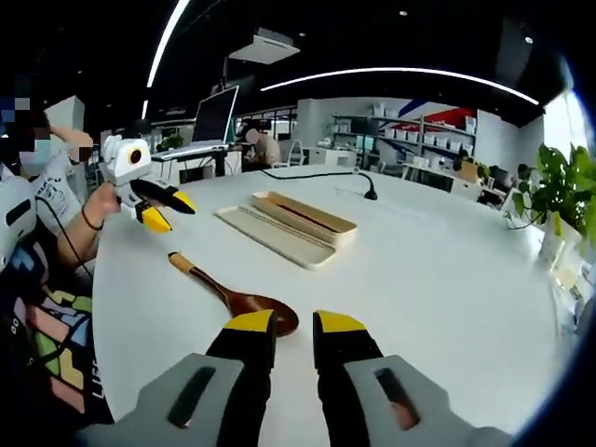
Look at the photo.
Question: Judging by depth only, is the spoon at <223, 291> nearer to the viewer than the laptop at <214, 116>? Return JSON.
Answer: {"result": true}

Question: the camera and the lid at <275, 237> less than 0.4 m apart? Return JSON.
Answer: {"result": true}

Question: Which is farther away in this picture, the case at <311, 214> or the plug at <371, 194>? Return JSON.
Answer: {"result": "plug"}

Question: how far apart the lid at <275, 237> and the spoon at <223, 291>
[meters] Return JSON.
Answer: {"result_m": 0.132}

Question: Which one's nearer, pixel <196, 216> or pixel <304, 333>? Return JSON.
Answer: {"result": "pixel <304, 333>"}

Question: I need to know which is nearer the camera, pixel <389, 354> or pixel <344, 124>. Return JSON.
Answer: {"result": "pixel <389, 354>"}

